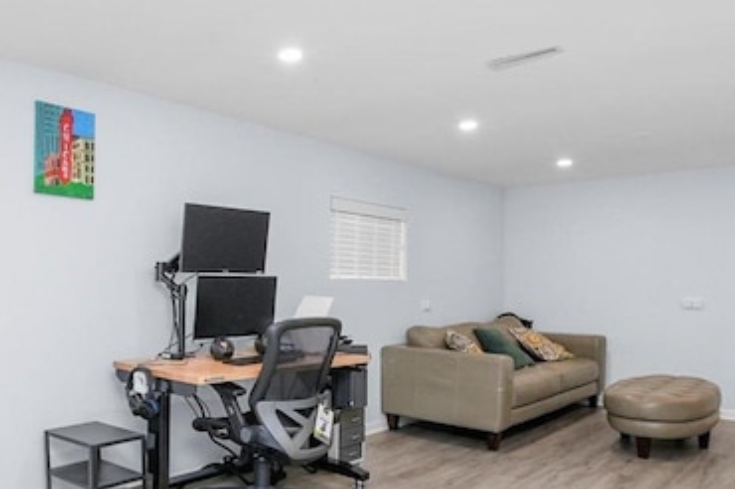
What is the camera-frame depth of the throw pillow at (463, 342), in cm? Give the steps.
Opposite edges: (444, 343), (483, 349)
Actual span across the line of sight: about 34.3 cm
Span in pixels = sqrt((483 - 444)^2 + (349 - 343)^2) = 39 px
Focal length: about 640 px
Depth = focal length * actual span / span in pixels = 640 * 34.3 / 39 = 562.9 cm
